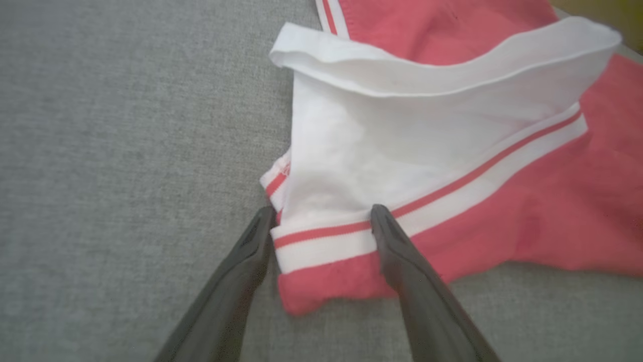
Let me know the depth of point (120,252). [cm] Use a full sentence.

Relative to the camera, point (120,252) sits at a depth of 8.3 cm.

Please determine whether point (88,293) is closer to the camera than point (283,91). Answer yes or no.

Yes.

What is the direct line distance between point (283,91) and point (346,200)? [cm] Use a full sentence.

The segment joining point (283,91) and point (346,200) has a length of 6.1 cm.

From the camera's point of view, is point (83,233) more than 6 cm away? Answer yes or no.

Yes.

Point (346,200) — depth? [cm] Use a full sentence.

Point (346,200) lies at roughly 10.4 cm from the camera.

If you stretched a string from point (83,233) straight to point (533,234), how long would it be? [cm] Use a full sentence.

Measured in 3D, the distance from point (83,233) to point (533,234) is 18.3 cm.

